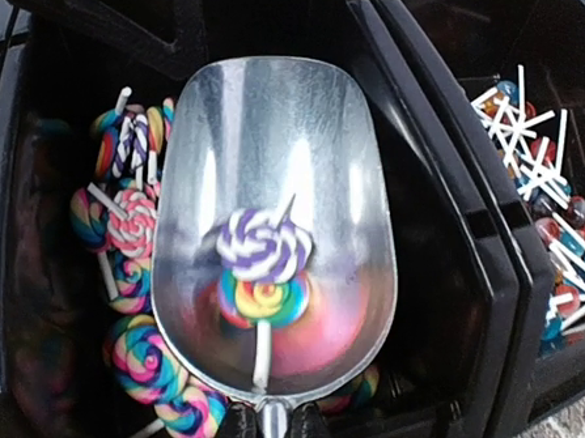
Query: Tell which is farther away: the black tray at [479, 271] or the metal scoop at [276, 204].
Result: That's the metal scoop.
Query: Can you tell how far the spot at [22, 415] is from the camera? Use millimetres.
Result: 75 millimetres, roughly.
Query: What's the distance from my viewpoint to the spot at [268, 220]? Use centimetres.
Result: Roughly 12 centimetres.
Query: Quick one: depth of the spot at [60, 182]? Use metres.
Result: That's 0.13 metres.
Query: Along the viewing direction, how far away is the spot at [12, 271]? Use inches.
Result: Roughly 3 inches.
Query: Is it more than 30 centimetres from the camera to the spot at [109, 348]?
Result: Nope.
